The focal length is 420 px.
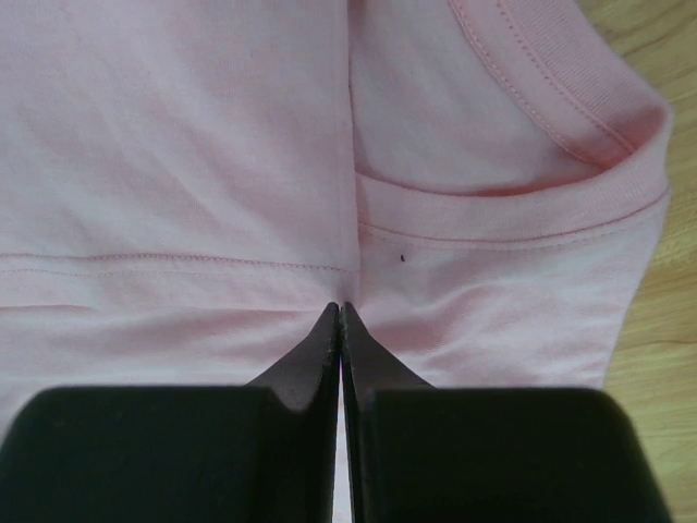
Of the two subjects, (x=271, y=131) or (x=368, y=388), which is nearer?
(x=368, y=388)

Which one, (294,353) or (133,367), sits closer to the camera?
(294,353)

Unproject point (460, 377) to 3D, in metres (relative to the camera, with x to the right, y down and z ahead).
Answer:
(0.047, 0.047, 0.168)

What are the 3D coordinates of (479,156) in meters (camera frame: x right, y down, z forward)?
(0.038, -0.029, 0.119)

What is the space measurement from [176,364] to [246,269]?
0.06 metres

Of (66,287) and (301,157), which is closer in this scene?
(301,157)

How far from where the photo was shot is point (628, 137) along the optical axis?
0.11 m

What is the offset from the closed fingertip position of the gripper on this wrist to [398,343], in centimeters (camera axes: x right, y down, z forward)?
(2.2, 1.2, 1.1)

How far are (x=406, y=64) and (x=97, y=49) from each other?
8.2 centimetres

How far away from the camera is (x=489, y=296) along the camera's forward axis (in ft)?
0.47

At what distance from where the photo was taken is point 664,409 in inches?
6.84

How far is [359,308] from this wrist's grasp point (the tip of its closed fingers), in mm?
8

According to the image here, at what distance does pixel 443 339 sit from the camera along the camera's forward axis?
0.511ft

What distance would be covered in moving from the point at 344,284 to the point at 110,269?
0.09 m

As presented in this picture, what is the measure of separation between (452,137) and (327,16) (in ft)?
0.15

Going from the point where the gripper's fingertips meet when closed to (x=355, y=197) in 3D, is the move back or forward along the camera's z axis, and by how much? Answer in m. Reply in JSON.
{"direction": "back", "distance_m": 0.020}

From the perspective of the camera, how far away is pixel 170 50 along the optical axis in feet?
0.36

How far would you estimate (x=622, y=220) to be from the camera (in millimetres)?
118

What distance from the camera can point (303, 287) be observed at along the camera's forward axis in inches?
5.78

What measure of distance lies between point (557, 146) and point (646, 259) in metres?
0.05

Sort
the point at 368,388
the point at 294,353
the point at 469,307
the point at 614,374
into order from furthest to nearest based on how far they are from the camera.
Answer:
the point at 614,374 → the point at 469,307 → the point at 294,353 → the point at 368,388

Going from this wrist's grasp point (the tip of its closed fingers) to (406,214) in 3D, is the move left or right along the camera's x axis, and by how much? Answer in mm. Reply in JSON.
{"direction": "right", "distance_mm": 21}

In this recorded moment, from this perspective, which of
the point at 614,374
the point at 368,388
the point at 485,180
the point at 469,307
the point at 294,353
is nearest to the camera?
the point at 368,388

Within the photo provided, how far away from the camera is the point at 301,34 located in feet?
0.34

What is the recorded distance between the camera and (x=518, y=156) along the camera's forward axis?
118 mm

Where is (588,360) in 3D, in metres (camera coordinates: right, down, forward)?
(0.092, 0.038, 0.158)

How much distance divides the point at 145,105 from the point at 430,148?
82 millimetres
